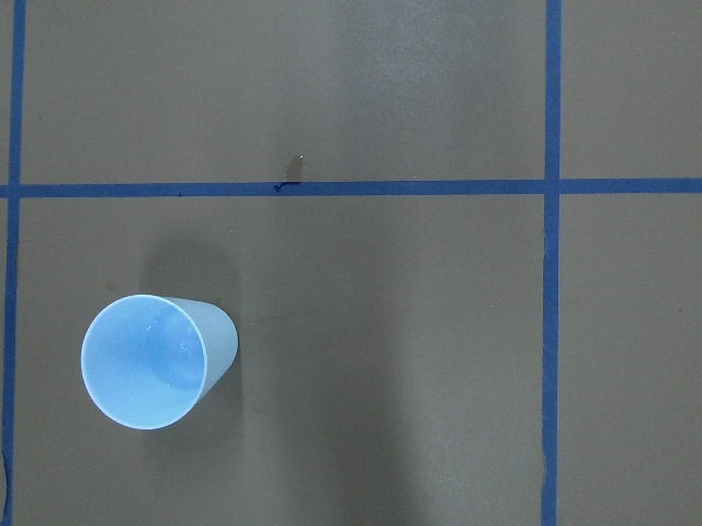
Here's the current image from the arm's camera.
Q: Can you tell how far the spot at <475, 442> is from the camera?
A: 35.0 centimetres
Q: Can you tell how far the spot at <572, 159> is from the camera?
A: 34.4 centimetres
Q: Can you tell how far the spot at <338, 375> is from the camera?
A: 36.1 centimetres
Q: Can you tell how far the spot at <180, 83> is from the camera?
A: 37.4 centimetres
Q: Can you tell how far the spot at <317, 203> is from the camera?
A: 36.3 centimetres
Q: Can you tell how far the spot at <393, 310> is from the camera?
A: 35.7 centimetres
